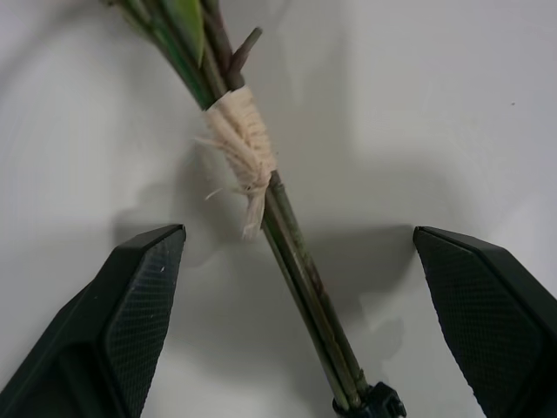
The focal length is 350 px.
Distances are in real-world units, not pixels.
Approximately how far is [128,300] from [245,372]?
5.7 centimetres

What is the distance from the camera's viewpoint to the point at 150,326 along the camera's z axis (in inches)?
2.98

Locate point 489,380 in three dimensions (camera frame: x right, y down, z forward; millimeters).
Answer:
(43, 34, 69)

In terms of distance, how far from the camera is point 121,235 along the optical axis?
10.5 cm

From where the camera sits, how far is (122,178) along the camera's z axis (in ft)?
0.339

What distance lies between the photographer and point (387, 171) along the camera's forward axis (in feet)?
0.337

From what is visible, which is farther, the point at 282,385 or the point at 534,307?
the point at 282,385

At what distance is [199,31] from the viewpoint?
0.076 meters

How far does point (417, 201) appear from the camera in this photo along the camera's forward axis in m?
0.103

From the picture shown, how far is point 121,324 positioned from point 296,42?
0.278 feet

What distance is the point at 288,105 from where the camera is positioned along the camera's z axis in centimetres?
10.0

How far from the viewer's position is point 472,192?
0.103 m

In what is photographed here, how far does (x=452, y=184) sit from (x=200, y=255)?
3.11 inches

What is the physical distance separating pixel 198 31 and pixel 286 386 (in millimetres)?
102

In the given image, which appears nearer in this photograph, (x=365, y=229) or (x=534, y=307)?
(x=534, y=307)

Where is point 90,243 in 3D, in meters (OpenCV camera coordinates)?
(-0.058, 0.010, 0.105)

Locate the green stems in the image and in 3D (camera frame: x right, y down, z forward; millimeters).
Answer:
(299, 284), at (6, 20, 91)
